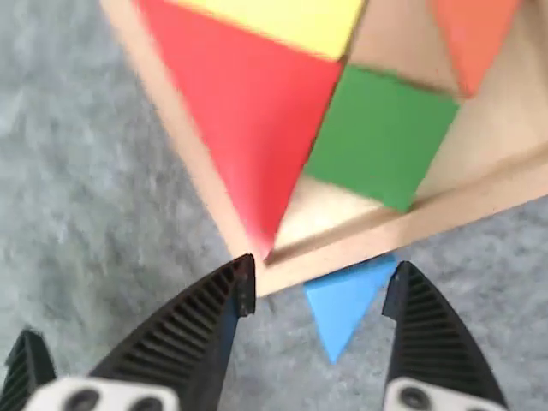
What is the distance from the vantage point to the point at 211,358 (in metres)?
0.089

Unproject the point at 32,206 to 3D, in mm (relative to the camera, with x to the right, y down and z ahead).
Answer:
(-105, 3, 172)

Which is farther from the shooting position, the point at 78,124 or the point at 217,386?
the point at 78,124

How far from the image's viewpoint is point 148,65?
0.132 m

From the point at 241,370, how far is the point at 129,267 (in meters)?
0.067

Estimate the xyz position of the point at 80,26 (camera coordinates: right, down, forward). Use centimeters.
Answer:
(-6.8, -6.2, 14.0)

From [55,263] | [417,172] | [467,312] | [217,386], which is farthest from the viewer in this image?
[55,263]

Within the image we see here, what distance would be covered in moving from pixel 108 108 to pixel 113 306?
0.089 m

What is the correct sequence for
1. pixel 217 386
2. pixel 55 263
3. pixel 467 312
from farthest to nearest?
pixel 55 263, pixel 467 312, pixel 217 386

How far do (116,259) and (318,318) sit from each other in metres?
0.090

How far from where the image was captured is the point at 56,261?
0.586 ft

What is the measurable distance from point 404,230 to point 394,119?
37 mm

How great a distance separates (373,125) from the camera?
0.117m

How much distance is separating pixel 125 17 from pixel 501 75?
0.118 m

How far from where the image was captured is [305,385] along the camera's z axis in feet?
0.548

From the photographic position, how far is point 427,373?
0.079 m

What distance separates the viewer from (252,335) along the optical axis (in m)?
0.165

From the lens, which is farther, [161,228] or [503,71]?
[161,228]

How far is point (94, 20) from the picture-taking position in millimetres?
137

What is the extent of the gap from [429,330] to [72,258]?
0.152m

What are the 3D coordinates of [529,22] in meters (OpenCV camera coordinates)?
(0.069, -0.047, 0.102)

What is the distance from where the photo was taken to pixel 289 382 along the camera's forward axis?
0.168 meters

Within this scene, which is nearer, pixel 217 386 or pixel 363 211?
pixel 217 386
